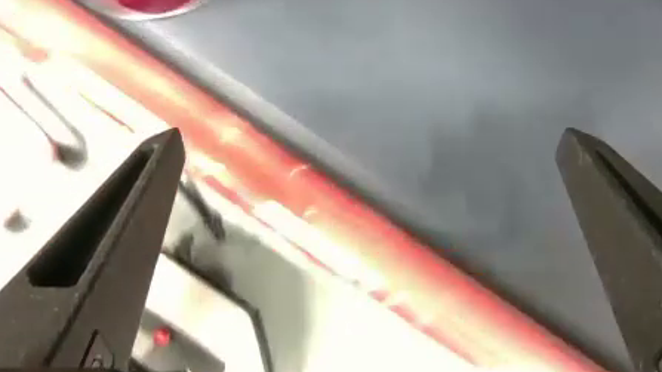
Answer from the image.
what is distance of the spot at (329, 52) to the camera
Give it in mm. 205 millimeters
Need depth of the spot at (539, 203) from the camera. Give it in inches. 7.6 inches
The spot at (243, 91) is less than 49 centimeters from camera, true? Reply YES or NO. YES
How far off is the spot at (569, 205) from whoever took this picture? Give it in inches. 7.6 inches
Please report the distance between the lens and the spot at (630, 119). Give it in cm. 20.1 centimeters
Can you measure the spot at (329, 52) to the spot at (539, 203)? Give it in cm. 10.6 centimeters
